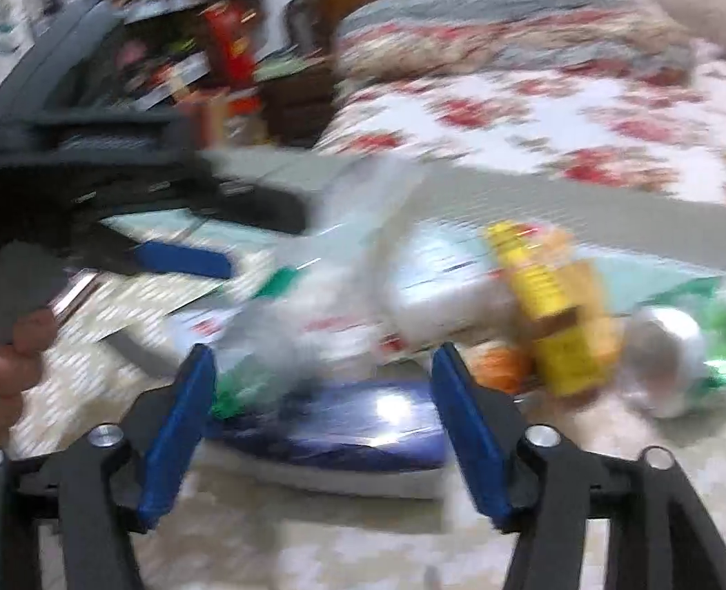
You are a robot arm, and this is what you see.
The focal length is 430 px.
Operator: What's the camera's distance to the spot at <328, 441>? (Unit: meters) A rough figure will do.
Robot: Depth: 0.17 meters.
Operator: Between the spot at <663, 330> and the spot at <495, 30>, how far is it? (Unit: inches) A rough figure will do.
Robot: Best guess: 63 inches.
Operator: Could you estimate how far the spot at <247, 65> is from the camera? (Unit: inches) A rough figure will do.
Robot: The spot at <247, 65> sits about 71 inches away.
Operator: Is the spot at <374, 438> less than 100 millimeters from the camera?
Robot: no
